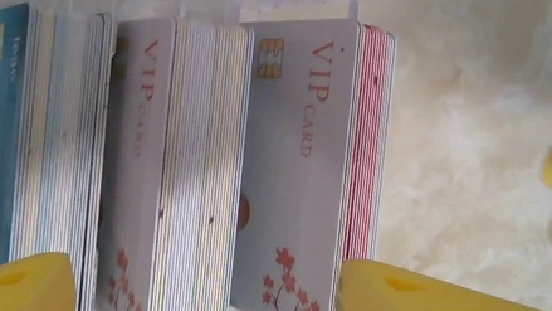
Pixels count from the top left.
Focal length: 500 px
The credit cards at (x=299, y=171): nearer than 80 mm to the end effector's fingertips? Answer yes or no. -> yes
